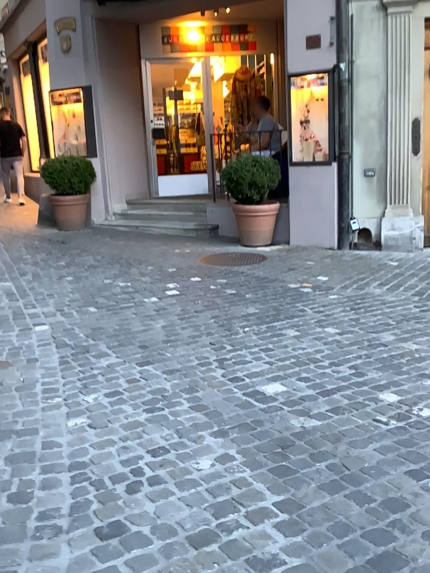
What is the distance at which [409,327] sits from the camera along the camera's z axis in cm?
449

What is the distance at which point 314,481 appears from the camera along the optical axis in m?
2.42

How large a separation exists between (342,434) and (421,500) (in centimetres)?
58

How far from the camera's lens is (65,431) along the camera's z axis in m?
2.93

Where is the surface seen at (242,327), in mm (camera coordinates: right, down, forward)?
(183, 278, 4529)

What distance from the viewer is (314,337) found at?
4299 millimetres

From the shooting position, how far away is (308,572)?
1913 mm

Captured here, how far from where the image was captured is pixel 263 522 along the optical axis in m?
2.17

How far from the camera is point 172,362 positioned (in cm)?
385

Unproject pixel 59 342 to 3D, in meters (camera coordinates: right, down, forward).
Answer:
(-0.97, 0.36, 4.22)

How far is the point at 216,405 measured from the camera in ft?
10.4

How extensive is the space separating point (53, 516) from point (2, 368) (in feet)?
5.50

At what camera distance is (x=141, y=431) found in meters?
2.91

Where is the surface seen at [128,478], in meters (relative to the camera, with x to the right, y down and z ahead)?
(-0.32, 0.71, 2.49)
